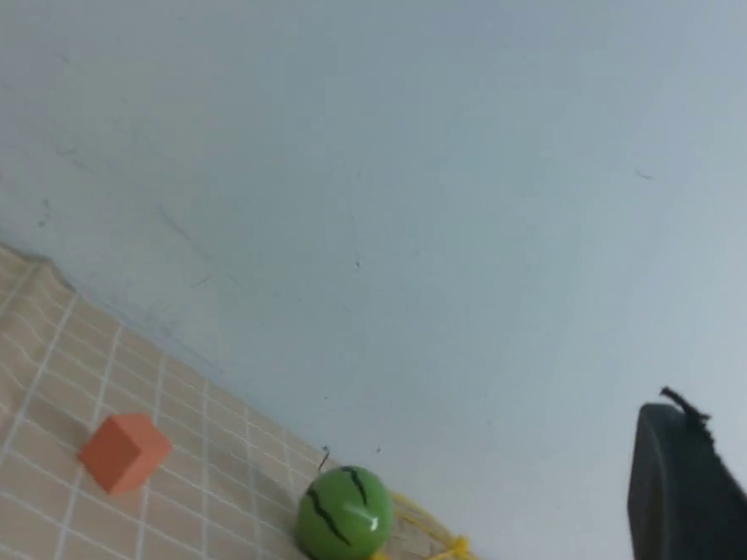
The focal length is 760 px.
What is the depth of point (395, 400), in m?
0.83
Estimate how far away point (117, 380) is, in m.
0.62
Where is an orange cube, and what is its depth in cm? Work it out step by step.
Location: (127, 447)
Edge pixels: (100, 427), (149, 475)
Size in pixels = √((149 - 100)² + (475 - 427)²) = 69 px
Real size ≈ 4.5 cm
Distance = focal length × real size / size in pixels = 760 × 4.5 / 69 = 49.6 cm
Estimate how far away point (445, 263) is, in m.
0.80
